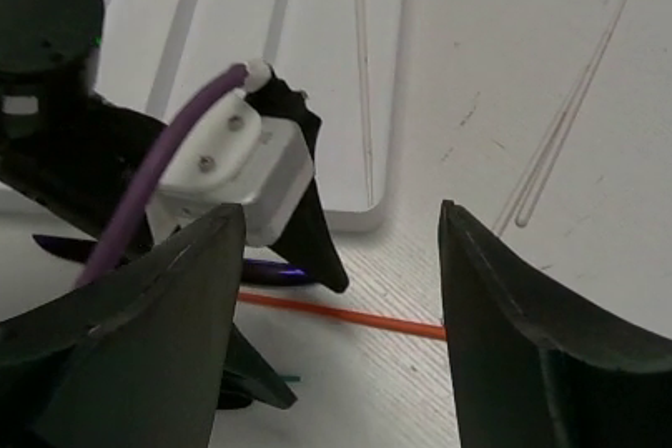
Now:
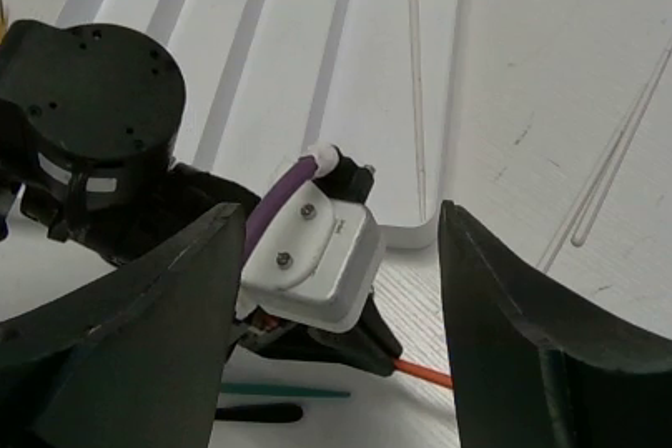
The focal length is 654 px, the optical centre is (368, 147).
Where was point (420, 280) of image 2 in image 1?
[367, 263]
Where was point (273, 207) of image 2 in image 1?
moved
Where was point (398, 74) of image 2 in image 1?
[344, 53]
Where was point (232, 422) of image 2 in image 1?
hidden
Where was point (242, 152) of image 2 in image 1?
hidden
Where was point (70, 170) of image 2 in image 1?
moved
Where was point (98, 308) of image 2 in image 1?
on the gripper
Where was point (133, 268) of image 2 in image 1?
on the gripper
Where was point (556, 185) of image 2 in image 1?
[501, 166]
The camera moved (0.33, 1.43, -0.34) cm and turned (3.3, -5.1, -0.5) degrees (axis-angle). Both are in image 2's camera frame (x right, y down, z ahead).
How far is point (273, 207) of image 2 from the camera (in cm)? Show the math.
Match in image 1: it moved, so can't triangulate
Depth ≈ 22.6 cm
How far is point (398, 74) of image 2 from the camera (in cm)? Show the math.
Match in image 1: (344, 53)
Lens distortion: small
Without the rotation = (344, 53) rotated by (-3.3, 5.1, 0.5) degrees = (403, 91)
Parallax in y = 91 - 74 = 17 px
Pixels from centre = 91 - 147 = -56 px
Depth = (focal length × move down - pixels from centre × move ahead) / parallax = (654 × 1.43 - (-56) × (-0.34)) / 17 = (935.22 - 19.04) / 17 = 916.18 / 17 = 53.9 cm
